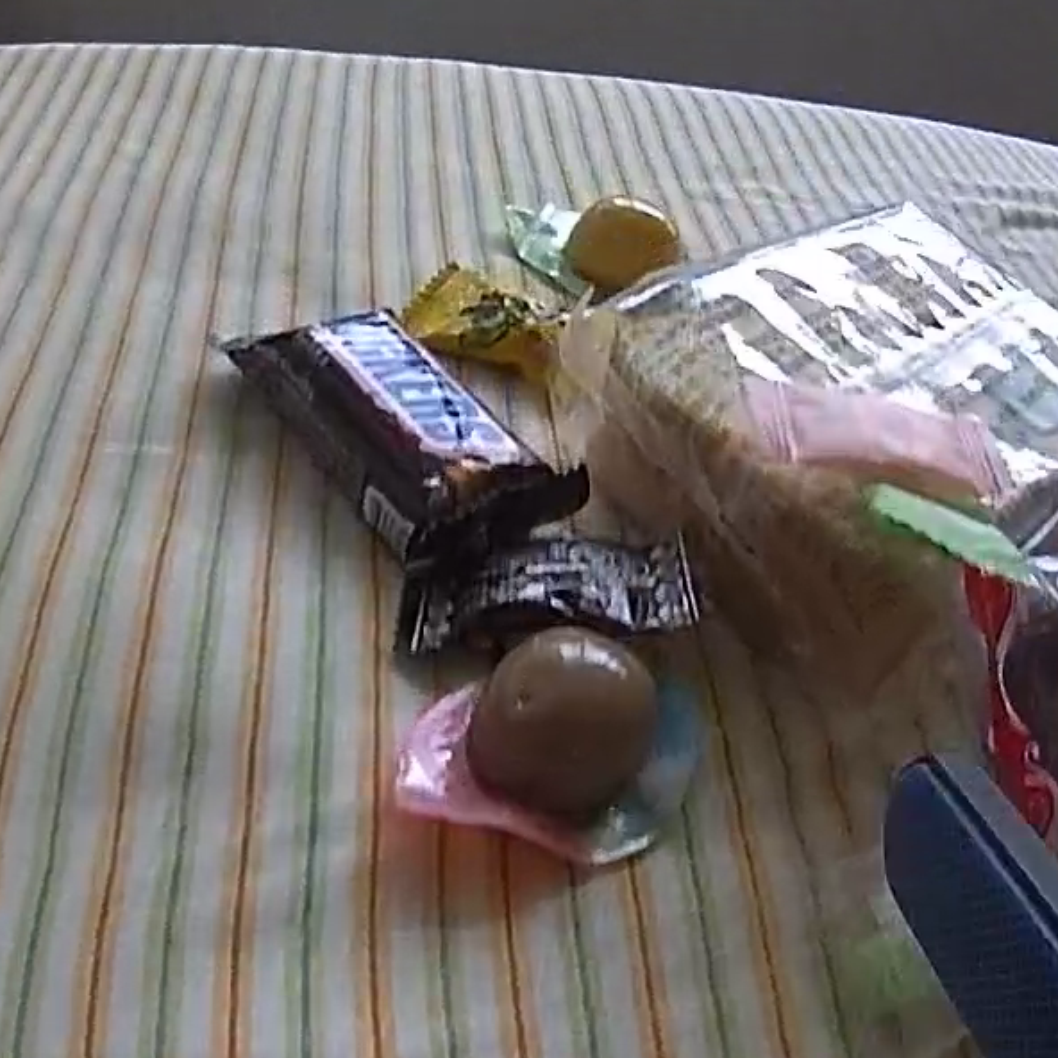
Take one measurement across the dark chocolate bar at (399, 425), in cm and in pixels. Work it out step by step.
Physical size ~ 2.9 cm
Edge pixels: (345, 493), (444, 371)
Apparent size = sqrt((444 - 345)**2 + (493 - 371)**2) = 157 px
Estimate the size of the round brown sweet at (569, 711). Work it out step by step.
Physical size ~ 2.7 cm
Edge pixels: (527, 807), (603, 637)
Apparent size = sqrt((603 - 527)**2 + (807 - 637)**2) = 186 px
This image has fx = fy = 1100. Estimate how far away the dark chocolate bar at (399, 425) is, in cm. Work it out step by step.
Distance from the camera = focal length * physical size / apparent size = 1100 * 2.9 / 157 = 20.3 cm
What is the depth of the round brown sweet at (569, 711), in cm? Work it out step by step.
Distance from the camera = focal length * physical size / apparent size = 1100 * 2.7 / 186 = 16.0 cm
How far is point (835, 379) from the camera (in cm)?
18.8
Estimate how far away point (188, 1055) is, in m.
0.12
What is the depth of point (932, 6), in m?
0.76
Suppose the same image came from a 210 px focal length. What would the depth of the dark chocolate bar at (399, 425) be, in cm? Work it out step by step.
Distance from the camera = focal length * physical size / apparent size = 210 * 2.9 / 157 = 3.9 cm
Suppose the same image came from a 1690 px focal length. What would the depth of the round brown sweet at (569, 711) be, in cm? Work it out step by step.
Distance from the camera = focal length * physical size / apparent size = 1690 * 2.7 / 186 = 24.5 cm
